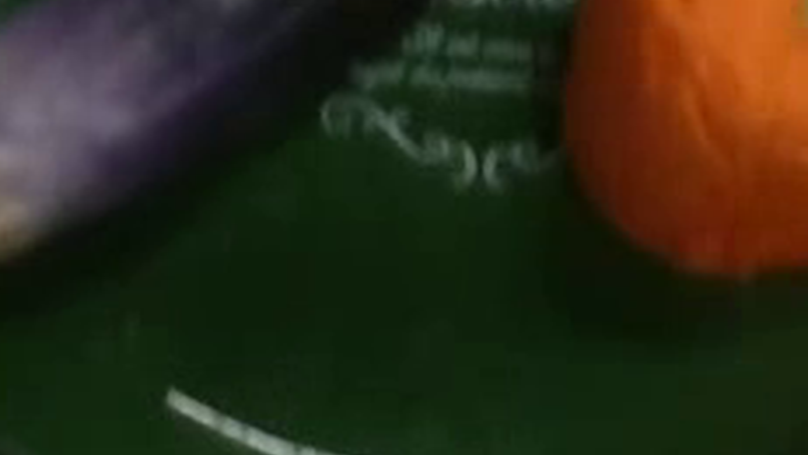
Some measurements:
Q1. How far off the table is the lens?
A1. 33.4 cm

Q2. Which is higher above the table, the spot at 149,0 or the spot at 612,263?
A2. The spot at 149,0

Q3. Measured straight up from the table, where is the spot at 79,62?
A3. 4.2 cm

